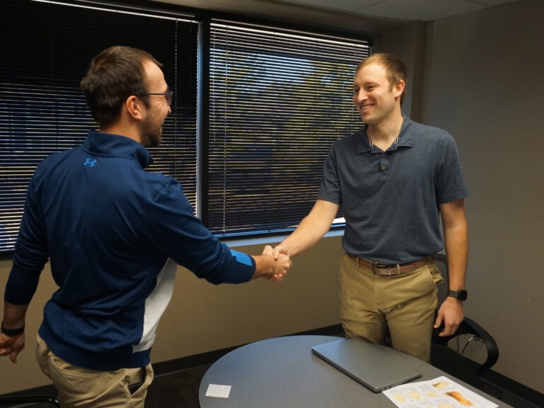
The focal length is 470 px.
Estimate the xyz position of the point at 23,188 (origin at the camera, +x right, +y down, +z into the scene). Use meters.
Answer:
(-1.44, -0.09, 2.68)

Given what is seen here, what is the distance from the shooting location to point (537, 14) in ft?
9.30

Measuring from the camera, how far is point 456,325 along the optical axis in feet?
6.26

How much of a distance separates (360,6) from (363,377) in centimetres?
235

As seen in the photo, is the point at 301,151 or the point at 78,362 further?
the point at 301,151

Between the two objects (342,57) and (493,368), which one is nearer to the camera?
(493,368)

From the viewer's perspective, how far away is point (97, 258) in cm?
129

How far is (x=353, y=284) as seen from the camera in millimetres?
2033

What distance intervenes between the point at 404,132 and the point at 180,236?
1100mm

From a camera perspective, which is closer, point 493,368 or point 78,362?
point 78,362

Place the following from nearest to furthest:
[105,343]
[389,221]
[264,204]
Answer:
[105,343]
[389,221]
[264,204]

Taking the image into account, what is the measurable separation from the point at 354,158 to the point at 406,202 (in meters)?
0.29

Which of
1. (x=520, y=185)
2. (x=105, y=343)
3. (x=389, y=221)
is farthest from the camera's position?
(x=520, y=185)

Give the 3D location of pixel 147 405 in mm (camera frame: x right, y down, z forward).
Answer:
(-734, 1188, 2762)

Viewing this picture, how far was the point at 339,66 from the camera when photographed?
12.4ft

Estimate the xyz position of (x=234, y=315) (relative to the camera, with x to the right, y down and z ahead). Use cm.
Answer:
(-26, 78, 332)

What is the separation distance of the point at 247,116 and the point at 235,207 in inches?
26.2

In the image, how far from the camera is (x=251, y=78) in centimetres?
337

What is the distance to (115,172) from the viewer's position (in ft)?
4.22

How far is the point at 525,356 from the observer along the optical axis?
3.01 meters

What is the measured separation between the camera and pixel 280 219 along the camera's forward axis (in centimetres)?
367

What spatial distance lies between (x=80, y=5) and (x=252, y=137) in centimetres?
139

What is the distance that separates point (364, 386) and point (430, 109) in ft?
8.46
